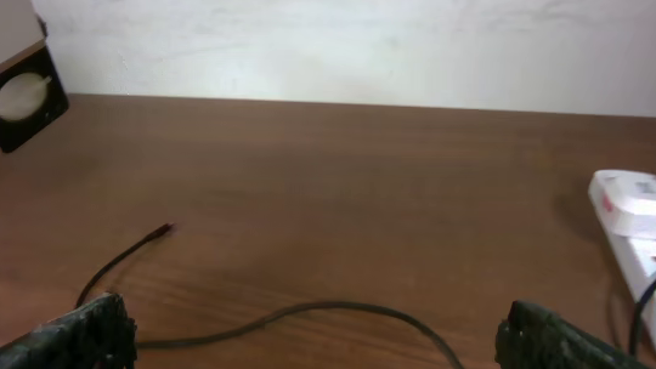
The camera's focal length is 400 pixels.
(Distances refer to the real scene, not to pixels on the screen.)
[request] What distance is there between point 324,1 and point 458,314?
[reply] About 45.4 centimeters apart.
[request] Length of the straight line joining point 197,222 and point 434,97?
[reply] 39.1 centimeters
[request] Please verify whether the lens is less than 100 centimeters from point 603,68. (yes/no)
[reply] yes
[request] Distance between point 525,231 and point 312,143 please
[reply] About 28.1 centimeters.
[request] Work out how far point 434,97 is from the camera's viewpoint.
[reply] Close to 59.7 centimeters.
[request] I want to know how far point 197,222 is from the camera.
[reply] About 41.1 centimeters from the camera.
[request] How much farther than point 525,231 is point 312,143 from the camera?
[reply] 16.4 centimeters behind.
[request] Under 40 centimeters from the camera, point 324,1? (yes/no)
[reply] no
